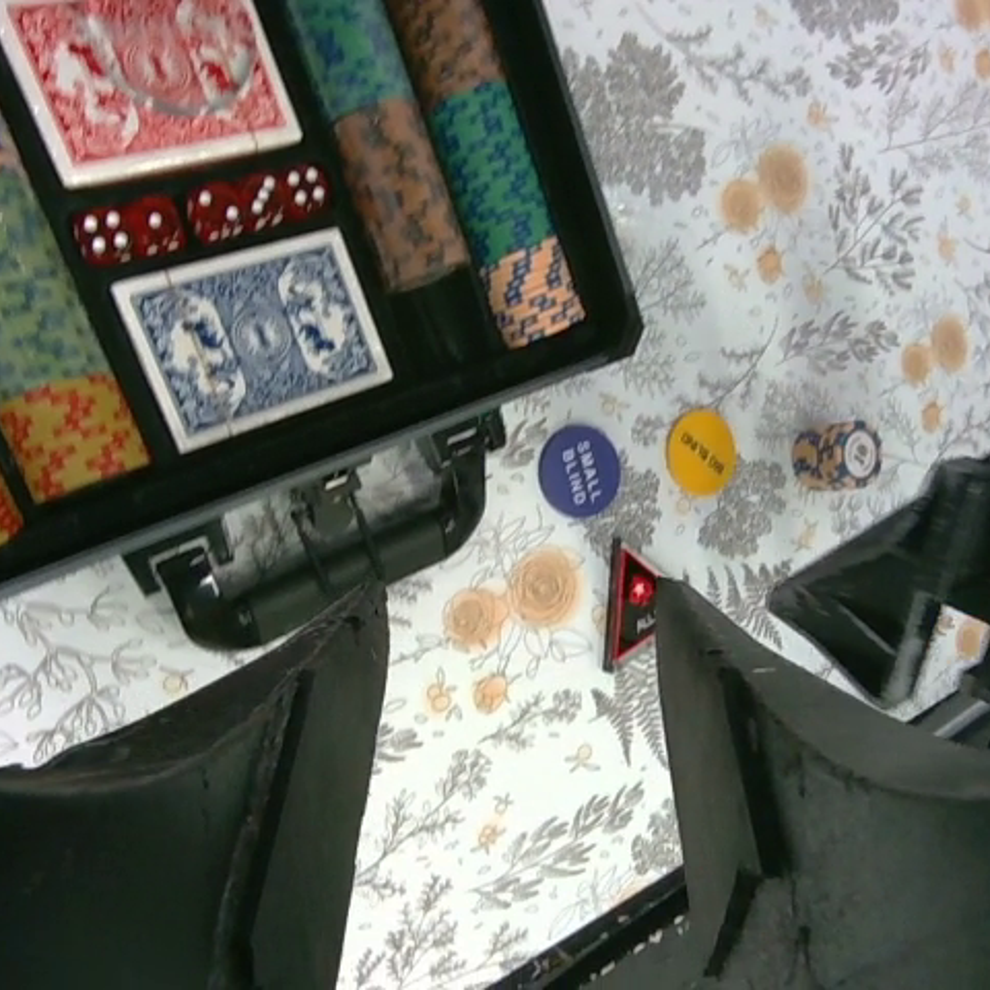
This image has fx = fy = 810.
Lateral shift needed to align the end effector with the blue-backed card deck located at [254, 339] (centimetres)? 10.4 cm to the left
Please estimate how far the blue-backed card deck located at [254, 339] lies ahead of the gripper tips along its pointing axis. Measure in centimetres. about 16.8 cm
